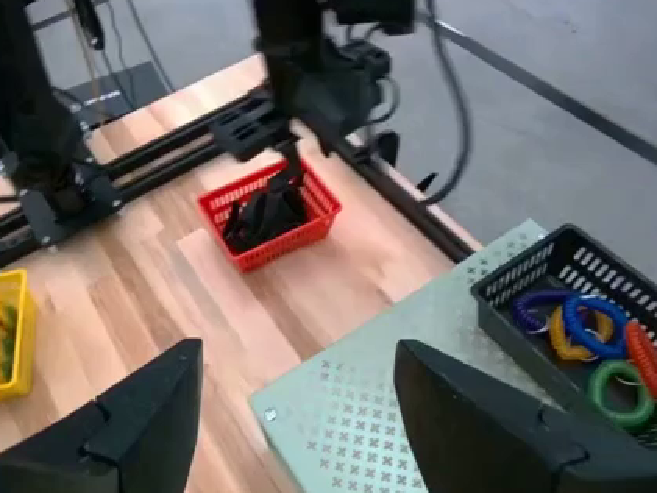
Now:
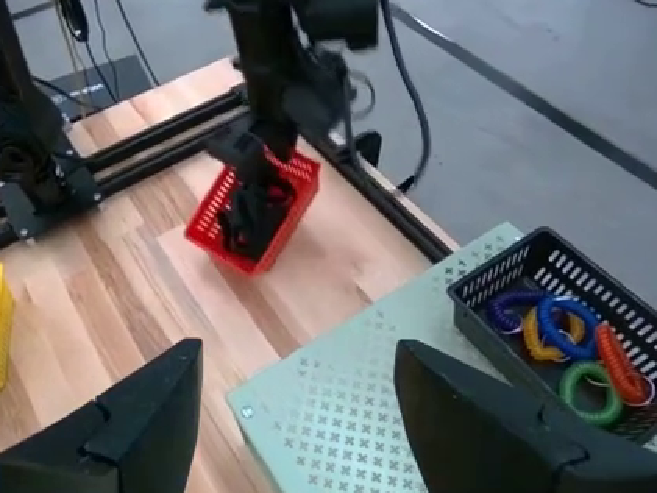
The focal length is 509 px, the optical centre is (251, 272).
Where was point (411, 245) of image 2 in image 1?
[433, 246]
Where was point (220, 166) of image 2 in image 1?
[239, 168]
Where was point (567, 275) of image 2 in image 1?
[593, 272]
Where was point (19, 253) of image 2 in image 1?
[42, 260]
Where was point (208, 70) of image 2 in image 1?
[223, 75]
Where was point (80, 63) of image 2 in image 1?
[96, 71]
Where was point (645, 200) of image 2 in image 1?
out of view
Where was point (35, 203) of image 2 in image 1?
[56, 211]
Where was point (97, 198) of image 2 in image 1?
[117, 205]
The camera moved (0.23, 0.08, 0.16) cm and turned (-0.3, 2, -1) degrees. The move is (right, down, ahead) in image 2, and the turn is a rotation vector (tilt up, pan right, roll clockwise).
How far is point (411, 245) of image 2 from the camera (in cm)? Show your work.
Match in image 1: (433, 246)
Lens distortion: small
Without the rotation = (433, 246) rotated by (0.3, -2, 1) degrees = (414, 247)
Parallax in x = 414 − 411 = 3 px, too small to triangulate
Estimated depth ≈ 64.7 cm
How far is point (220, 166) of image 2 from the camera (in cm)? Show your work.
Match in image 1: (239, 168)
Lens distortion: small
Without the rotation = (239, 168) rotated by (0.3, -2, 1) degrees = (223, 165)
Parallax in x = 223 − 220 = 3 px, too small to triangulate
Estimated depth ≈ 74.9 cm
